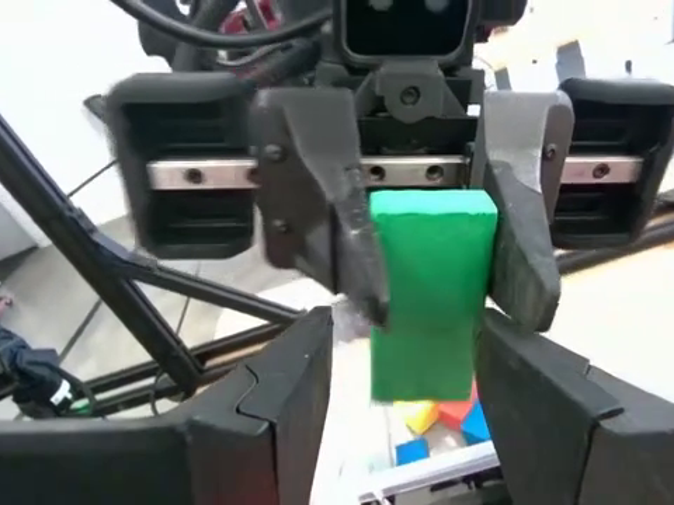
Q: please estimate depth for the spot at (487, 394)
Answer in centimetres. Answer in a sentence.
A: The distance from the camera to the spot at (487, 394) is 9.2 centimetres.
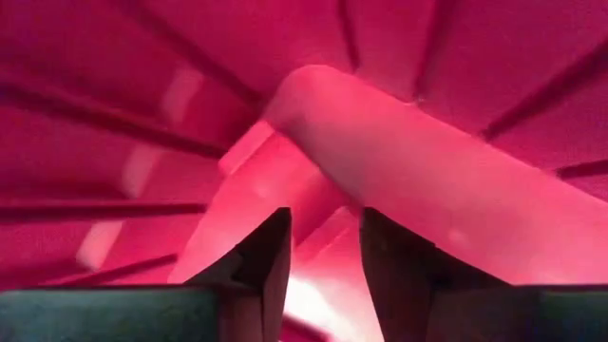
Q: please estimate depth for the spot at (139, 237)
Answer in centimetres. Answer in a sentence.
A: The distance from the camera to the spot at (139, 237) is 13.6 centimetres.
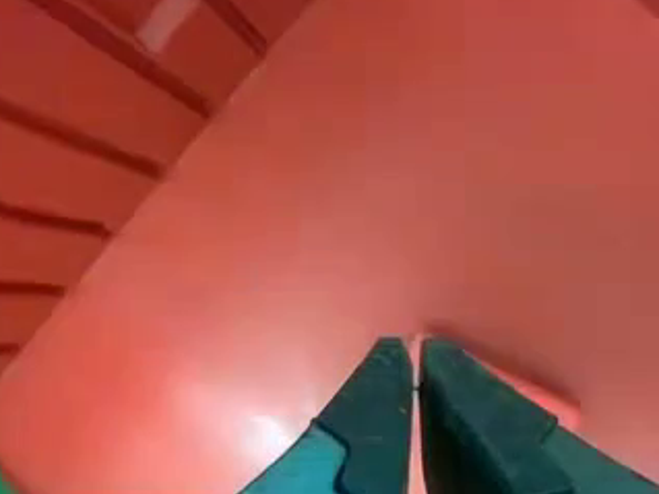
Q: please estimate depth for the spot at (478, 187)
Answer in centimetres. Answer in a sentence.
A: The distance from the camera to the spot at (478, 187) is 24.4 centimetres.
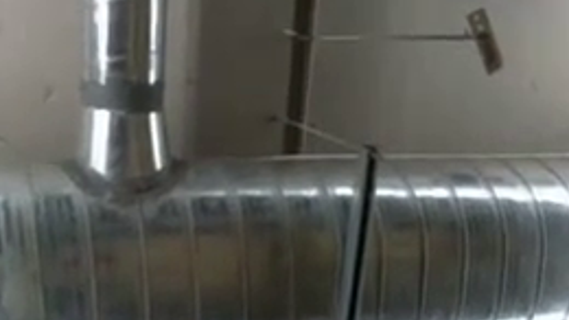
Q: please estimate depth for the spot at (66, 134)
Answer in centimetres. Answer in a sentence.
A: The distance from the camera to the spot at (66, 134) is 220.8 centimetres.
